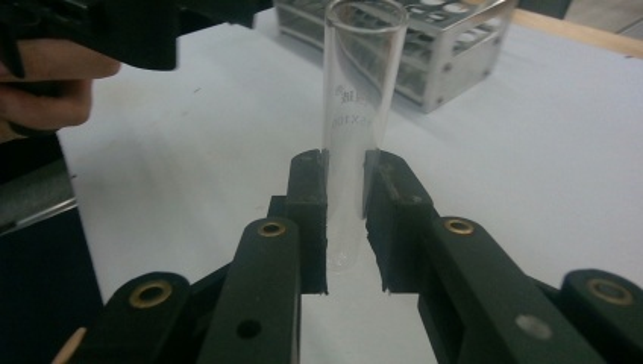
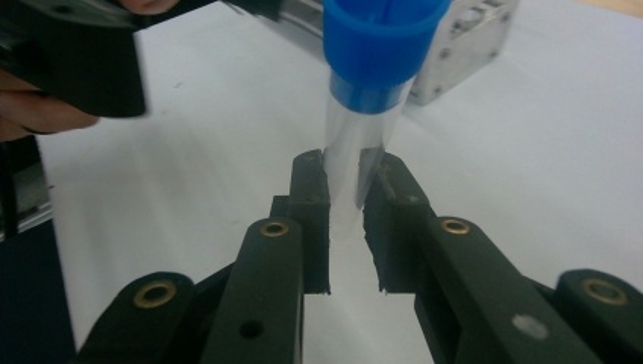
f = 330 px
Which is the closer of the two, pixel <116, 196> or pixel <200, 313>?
Pixel <200, 313>
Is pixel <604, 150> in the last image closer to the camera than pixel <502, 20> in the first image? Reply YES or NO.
YES
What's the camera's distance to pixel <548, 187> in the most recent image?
20.1 centimetres
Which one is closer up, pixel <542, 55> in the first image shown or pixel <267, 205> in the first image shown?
Pixel <267, 205> in the first image shown
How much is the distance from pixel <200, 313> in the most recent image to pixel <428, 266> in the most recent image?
4.8 centimetres
